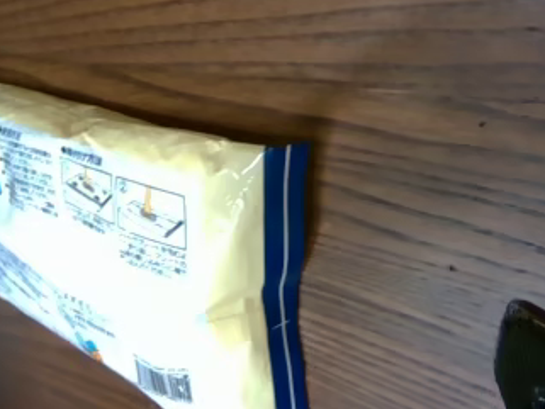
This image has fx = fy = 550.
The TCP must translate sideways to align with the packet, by 1.4 inches to the left.
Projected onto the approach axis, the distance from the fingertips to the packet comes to 3.7 inches.
